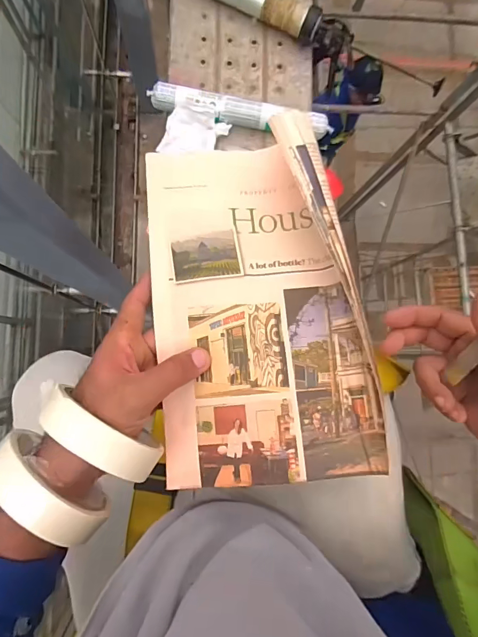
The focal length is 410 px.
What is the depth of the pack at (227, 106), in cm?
78.4
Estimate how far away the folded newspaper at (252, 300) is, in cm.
32.7
